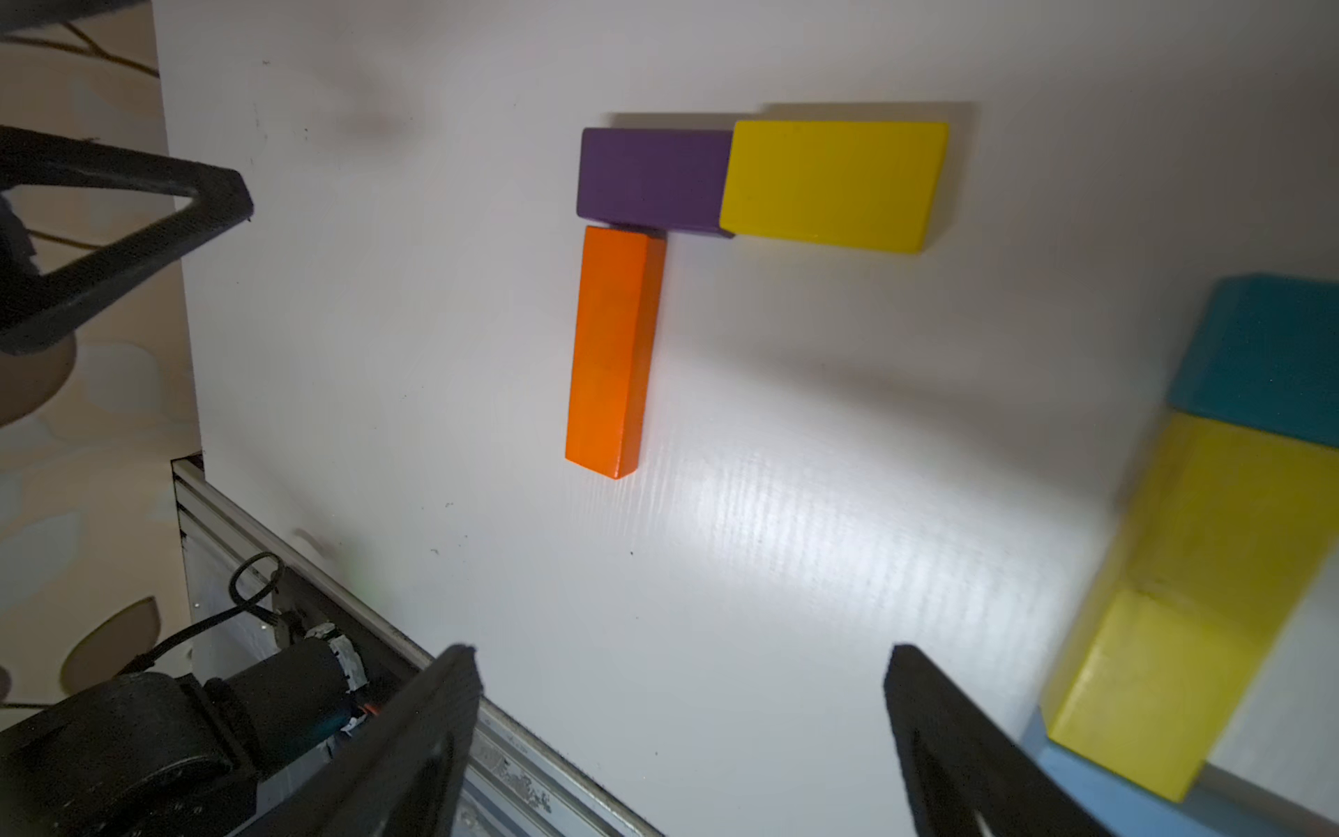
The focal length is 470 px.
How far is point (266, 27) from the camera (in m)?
0.272
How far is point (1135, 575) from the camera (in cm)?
11.7
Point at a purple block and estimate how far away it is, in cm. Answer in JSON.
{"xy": [653, 176], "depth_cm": 16.3}
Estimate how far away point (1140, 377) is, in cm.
11.9
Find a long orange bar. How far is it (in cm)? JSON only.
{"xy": [625, 257], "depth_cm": 17.2}
